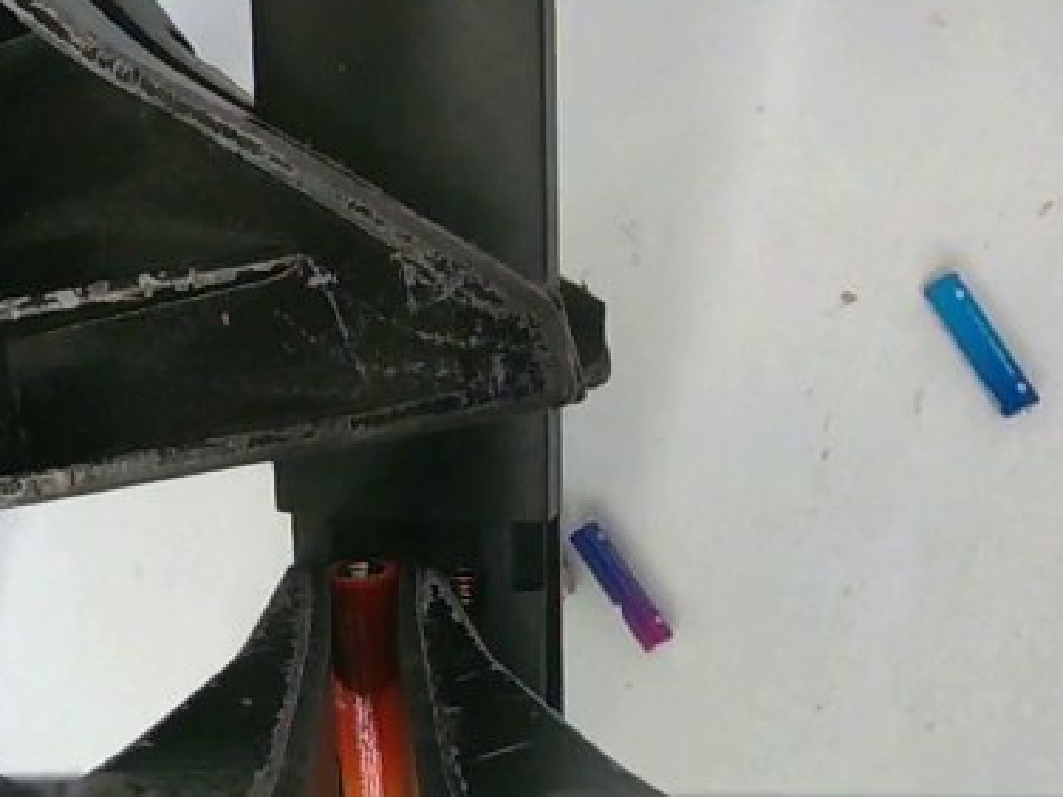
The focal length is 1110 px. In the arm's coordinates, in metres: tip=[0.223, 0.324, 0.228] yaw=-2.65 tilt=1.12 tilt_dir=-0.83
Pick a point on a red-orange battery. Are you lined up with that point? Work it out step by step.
Red-orange battery: at (368, 685)
Where the gripper would land if lowered vertically: (688, 628)
Error right in the image ≈ 0.005 m, after correcting for the viewing angle (in raw pixels, the point is left of the landing spot)
Error up in the image ≈ -0.012 m
Image right, in the arm's axes = (cos(yaw), sin(yaw)) = (cos(-2.65), sin(-2.65)) = (-0.882, -0.472)
Image up, in the arm's axes = (-sin(yaw), cos(yaw)) = (0.472, -0.882)
Move = error right × image right + error up × image up = 0.005 × (-0.882, -0.472) + (-0.012) × (0.472, -0.882) = (-0.010, 0.008) m
Target = tip + move = (0.223, 0.324) + (-0.010, 0.008) = (0.213, 0.332) m
Length of the move = √((-0.010)² + 0.008²) = 0.013 m
Lined up (within 0.02 m)? 0.013 < 0.02, so yes
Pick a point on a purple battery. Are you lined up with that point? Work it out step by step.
Purple battery: at (595, 544)
Where the gripper would land if lowered vertically: (688, 628)
Error right in the image ≈ -0.027 m
Error up in the image ≈ 0.027 m
Image right, in the arm's axes = (cos(yaw), sin(yaw)) = (cos(-2.65), sin(-2.65)) = (-0.882, -0.472)
Image up, in the arm's axes = (-sin(yaw), cos(yaw)) = (0.472, -0.882)
Move = error right × image right + error up × image up = -0.027 × (-0.882, -0.472) + 0.027 × (0.472, -0.882) = (0.037, -0.011) m
Target = tip + move = (0.223, 0.324) + (0.037, -0.011) = (0.260, 0.313) m
Length of the move = √(0.037² + (-0.011)²) = 0.039 m
Lined up (within 0.02 m)? 0.039 ≥ 0.02, so no
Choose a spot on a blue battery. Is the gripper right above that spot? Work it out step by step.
Blue battery: at (959, 312)
Where the gripper would land if lowered vertically: (688, 628)
Error right in the image ≈ 0.082 m
Error up in the image ≈ 0.087 m
Image right, in the arm's axes = (cos(yaw), sin(yaw)) = (cos(-2.65), sin(-2.65)) = (-0.882, -0.472)
Image up, in the arm's axes = (-sin(yaw), cos(yaw)) = (0.472, -0.882)
Move = error right × image right + error up × image up = 0.082 × (-0.882, -0.472) + 0.087 × (0.472, -0.882) = (-0.031, -0.115) m
Target = tip + move = (0.223, 0.324) + (-0.031, -0.115) = (0.192, 0.209) m
Length of the move = √((-0.031)² + (-0.115)²) = 0.119 m
Lined up (within 0.02 m)? 0.119 ≥ 0.02, so no
